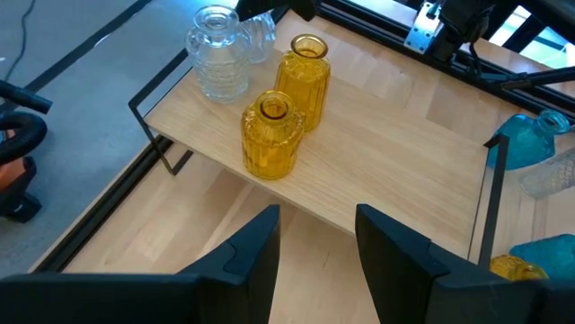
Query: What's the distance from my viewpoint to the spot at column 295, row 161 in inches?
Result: around 12.5 inches
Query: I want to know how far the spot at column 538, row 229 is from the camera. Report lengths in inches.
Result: around 20.0 inches
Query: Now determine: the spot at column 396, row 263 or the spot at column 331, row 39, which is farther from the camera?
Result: the spot at column 331, row 39
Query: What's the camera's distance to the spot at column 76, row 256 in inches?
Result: around 15.9 inches
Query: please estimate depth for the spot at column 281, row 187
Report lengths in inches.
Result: around 13.0 inches
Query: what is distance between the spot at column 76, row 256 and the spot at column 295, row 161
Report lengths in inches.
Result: around 13.5 inches
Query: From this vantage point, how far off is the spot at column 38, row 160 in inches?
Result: around 51.4 inches
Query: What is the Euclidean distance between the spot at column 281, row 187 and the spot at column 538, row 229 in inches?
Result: around 19.3 inches
